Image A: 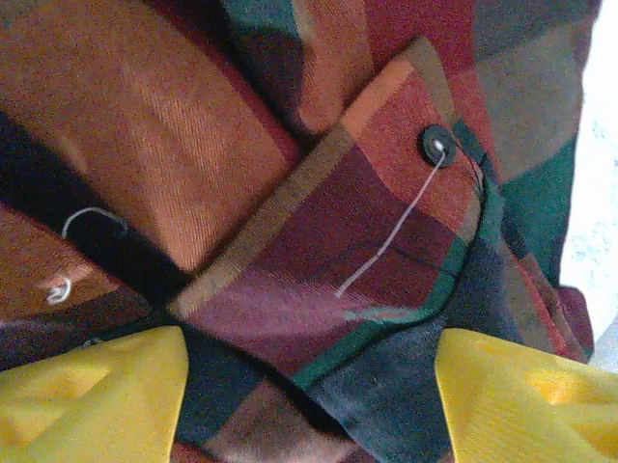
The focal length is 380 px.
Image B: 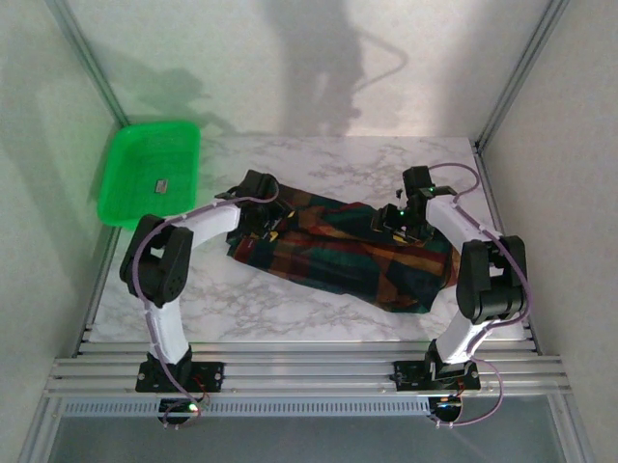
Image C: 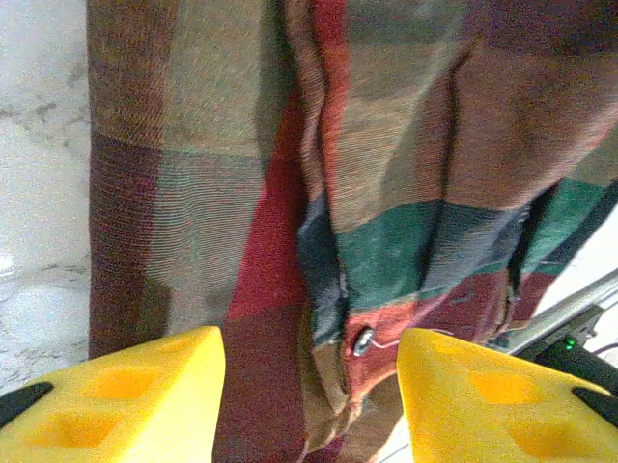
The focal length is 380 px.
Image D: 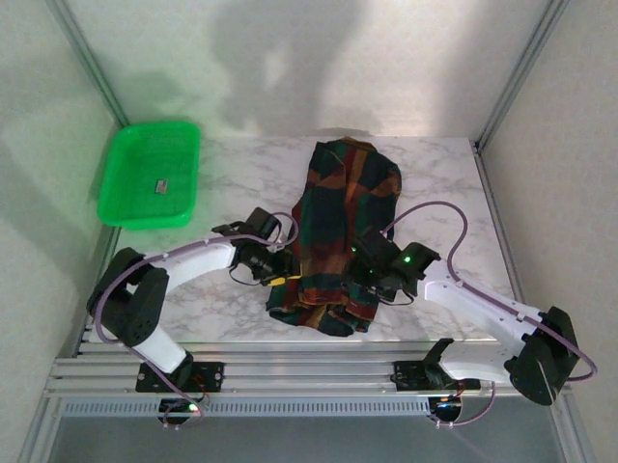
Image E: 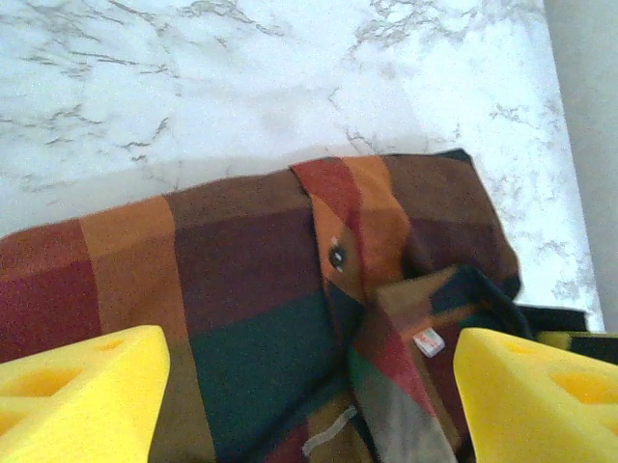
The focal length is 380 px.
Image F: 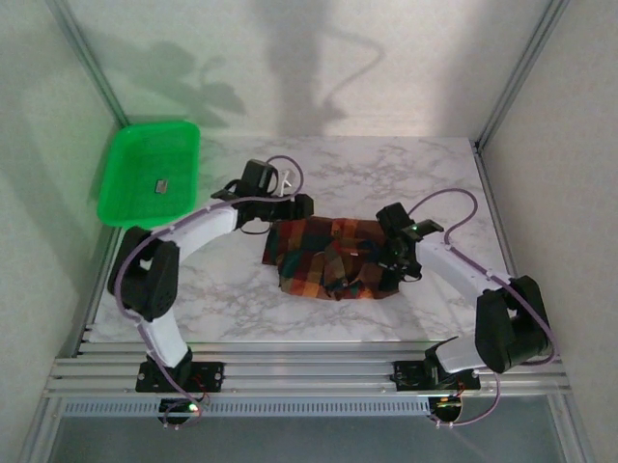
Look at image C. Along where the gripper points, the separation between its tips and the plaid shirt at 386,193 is 0.038 m.
